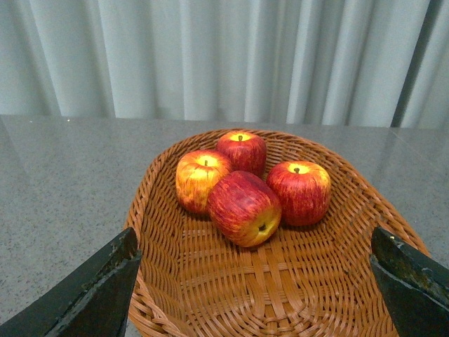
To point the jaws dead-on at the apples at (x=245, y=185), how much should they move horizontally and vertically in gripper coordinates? right 1.2 cm, down 7.6 cm
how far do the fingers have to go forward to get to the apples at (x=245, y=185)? about 14.9 cm
